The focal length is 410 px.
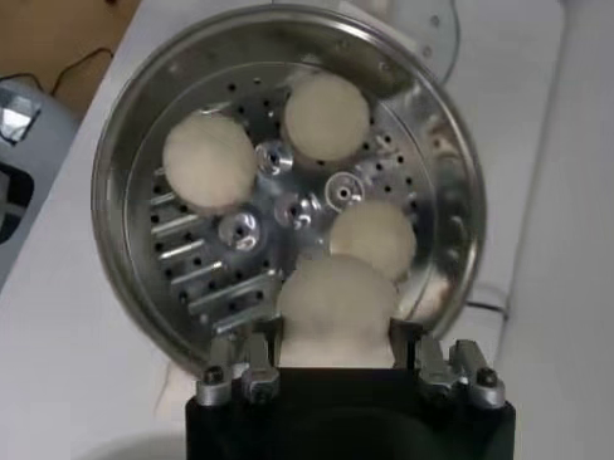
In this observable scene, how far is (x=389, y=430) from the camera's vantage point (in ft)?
0.415

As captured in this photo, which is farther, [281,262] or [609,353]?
[609,353]

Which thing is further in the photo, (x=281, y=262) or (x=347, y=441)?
(x=281, y=262)

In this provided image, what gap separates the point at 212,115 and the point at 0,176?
794 millimetres

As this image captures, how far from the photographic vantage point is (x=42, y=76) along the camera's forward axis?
119.5 centimetres

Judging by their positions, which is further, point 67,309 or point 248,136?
point 67,309

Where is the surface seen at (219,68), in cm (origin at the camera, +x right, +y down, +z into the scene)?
(-7.5, -13.9, 35.6)

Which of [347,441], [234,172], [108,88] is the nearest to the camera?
[347,441]

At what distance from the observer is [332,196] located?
0.373m

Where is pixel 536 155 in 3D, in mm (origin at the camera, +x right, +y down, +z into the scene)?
(346, -113, 610)

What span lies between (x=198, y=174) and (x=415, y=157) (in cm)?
19.5

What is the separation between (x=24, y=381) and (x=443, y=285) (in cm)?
43.6

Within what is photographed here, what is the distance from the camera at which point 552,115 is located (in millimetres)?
622

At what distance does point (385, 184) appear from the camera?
1.238ft

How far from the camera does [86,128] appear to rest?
0.490 meters

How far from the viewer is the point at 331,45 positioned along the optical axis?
0.353m

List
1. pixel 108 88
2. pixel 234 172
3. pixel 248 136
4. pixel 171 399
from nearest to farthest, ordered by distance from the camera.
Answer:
pixel 171 399 < pixel 234 172 < pixel 248 136 < pixel 108 88

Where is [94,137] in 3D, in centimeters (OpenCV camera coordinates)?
(-24.9, -10.9, 48.9)

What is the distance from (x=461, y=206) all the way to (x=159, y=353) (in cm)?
35.8

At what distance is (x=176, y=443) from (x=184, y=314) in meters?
0.208

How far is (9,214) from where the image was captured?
2.931 ft

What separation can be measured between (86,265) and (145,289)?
190mm

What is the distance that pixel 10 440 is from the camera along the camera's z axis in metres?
0.425
